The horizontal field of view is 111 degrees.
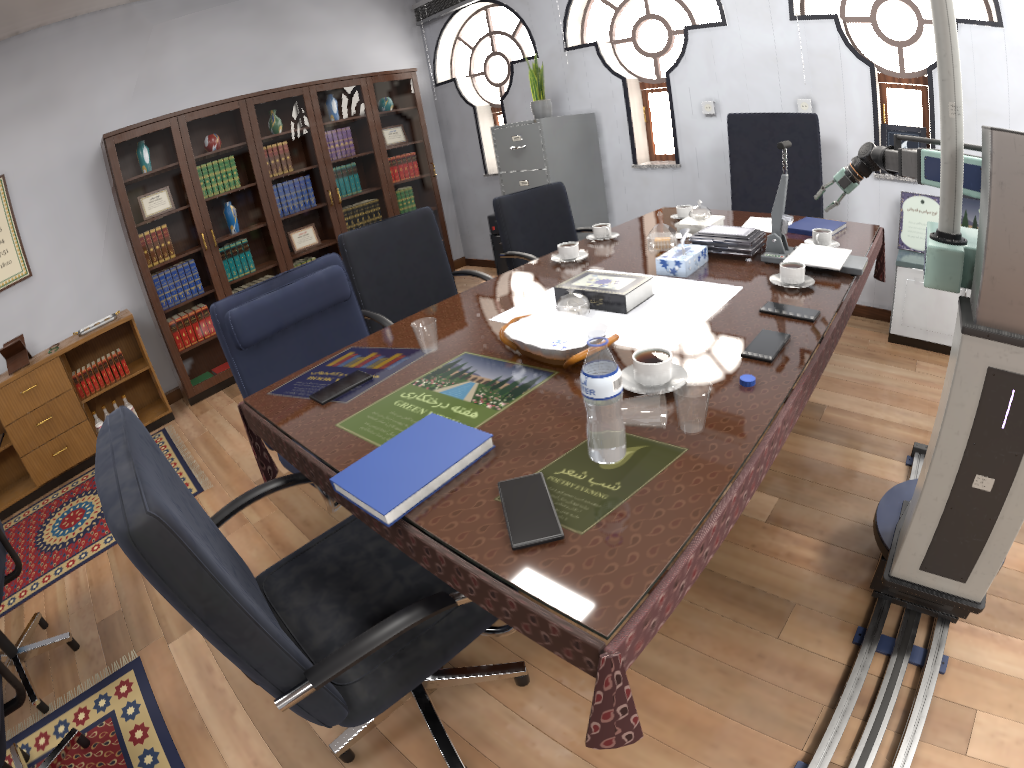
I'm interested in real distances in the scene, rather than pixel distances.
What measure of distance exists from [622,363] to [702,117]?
2.695 m

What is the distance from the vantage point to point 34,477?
2.391m

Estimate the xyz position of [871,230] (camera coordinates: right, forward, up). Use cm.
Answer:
(153.8, 184.3, 65.7)

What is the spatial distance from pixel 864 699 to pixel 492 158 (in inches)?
183.68

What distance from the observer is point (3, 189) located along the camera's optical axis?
2.139 metres

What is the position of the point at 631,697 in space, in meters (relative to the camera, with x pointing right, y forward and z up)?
(0.151, 0.577, -0.395)

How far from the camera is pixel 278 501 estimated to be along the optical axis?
216.1 cm

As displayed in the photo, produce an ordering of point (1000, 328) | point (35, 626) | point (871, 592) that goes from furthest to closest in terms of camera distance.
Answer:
1. point (35, 626)
2. point (871, 592)
3. point (1000, 328)

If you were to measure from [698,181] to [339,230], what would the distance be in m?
2.657

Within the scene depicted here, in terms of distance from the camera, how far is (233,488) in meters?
2.301

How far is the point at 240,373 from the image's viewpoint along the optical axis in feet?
4.835

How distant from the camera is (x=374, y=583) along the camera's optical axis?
1016 millimetres

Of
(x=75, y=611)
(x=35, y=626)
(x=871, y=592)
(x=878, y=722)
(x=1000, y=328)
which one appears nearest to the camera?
(x=1000, y=328)

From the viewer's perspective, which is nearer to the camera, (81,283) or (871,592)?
(871,592)

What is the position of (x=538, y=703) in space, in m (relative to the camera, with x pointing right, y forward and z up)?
(0.068, 1.192, -0.820)

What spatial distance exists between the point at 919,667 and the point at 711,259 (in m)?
1.446

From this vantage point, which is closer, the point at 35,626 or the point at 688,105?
the point at 35,626

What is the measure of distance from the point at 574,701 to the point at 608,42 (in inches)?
156.89

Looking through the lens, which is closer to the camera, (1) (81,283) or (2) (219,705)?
(2) (219,705)

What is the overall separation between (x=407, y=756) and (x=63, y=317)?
350.8 centimetres

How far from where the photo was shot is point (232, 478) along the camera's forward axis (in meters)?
2.383

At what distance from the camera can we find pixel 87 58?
7.552 ft

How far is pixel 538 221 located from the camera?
2.791 meters
